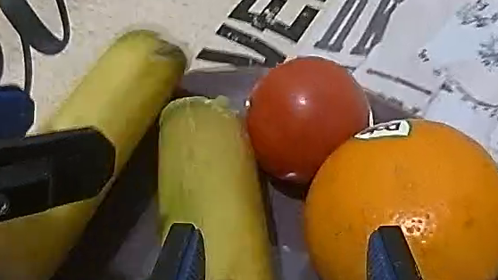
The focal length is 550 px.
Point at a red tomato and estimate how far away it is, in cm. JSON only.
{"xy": [304, 108], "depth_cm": 19.4}
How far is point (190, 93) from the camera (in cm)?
23.4
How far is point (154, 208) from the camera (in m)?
0.206
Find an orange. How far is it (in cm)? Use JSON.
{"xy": [419, 177], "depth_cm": 15.6}
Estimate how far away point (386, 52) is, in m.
0.259
